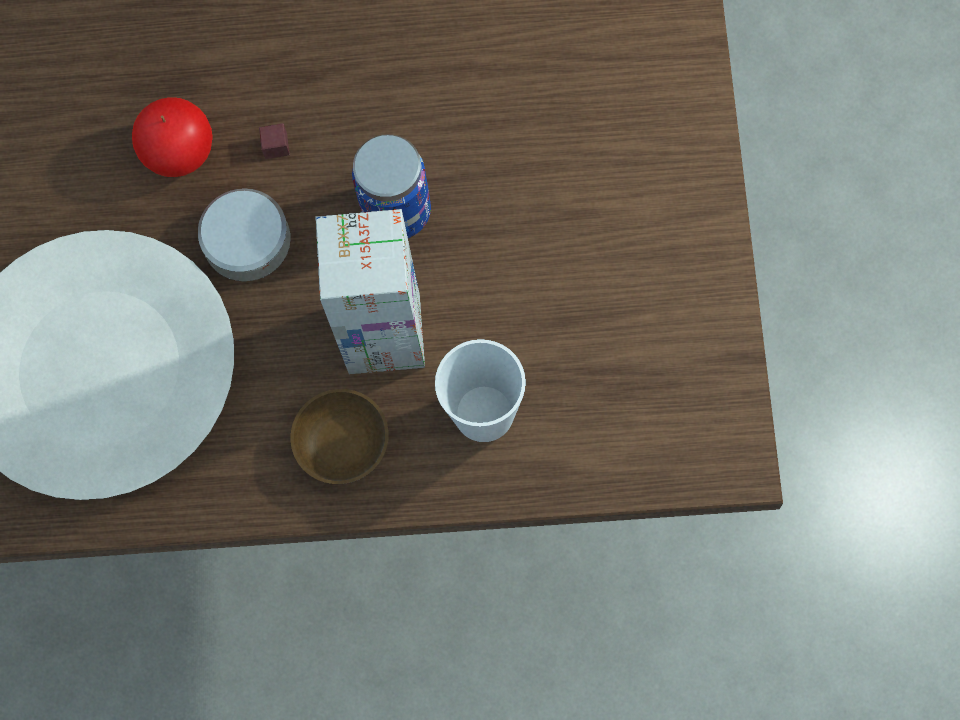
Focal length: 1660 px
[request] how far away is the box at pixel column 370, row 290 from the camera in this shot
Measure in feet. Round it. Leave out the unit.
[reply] 4
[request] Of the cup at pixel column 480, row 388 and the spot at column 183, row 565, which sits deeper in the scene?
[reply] spot at column 183, row 565
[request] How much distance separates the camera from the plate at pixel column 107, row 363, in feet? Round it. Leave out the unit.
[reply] 5
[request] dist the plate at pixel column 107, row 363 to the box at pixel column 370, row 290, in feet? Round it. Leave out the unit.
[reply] 1
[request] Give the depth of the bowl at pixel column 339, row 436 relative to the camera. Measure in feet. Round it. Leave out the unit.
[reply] 5
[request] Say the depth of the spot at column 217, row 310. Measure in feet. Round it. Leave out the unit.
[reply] 5
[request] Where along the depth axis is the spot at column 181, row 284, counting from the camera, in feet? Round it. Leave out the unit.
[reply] 5
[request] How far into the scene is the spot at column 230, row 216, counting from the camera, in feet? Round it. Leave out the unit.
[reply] 5
